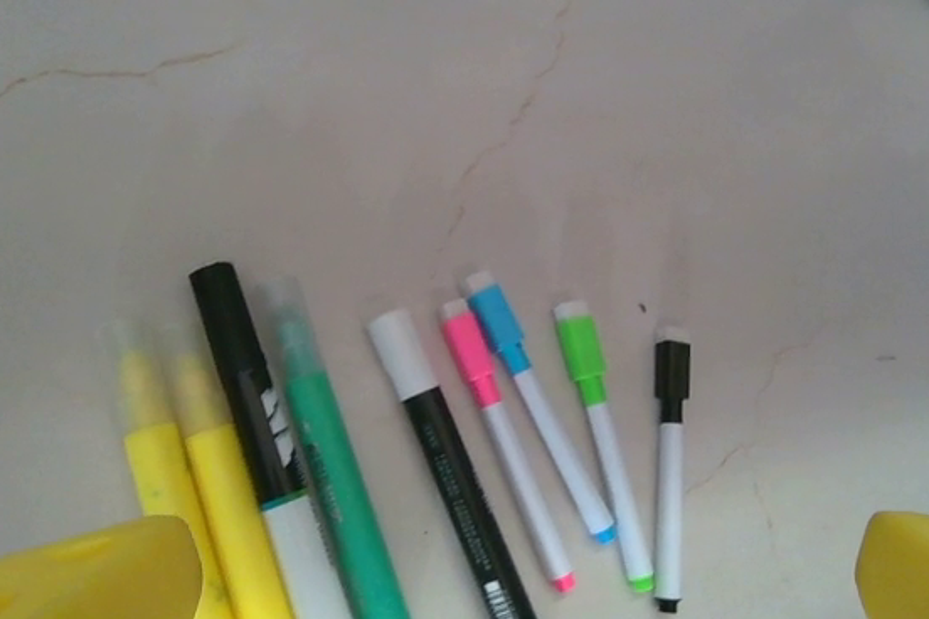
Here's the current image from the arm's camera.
- If this photo were mirrored horizontally, on which side of the gripper would the black cap @ [670, 362] appear, left or right?
= left
- To shift a digital zoom from framing the pink cap @ [467, 340] to framing the black cap @ [670, 362], which horizontal direction must the view pan in the image, left or right?
= right
